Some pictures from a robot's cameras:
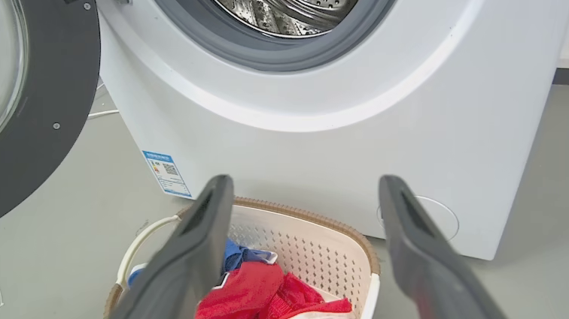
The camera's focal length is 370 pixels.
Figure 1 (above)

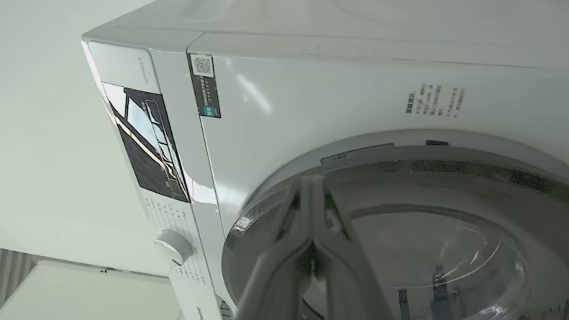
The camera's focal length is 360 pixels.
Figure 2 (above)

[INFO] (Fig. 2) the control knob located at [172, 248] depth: 519 millimeters.
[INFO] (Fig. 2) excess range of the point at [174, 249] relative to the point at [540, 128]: 217 millimeters.
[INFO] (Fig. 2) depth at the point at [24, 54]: 1099 millimeters.
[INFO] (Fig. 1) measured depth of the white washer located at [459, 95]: 385 millimeters.
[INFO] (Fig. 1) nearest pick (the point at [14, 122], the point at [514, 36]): The point at [514, 36].
